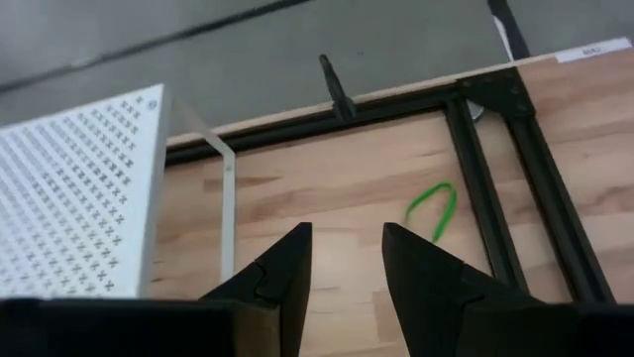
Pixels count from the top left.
[INFO] the black frame rail near [479, 188] distance along gripper axis: 0.198 metres
[INFO] the black frame rail near [479, 188] left-right offset: right 0.148 metres
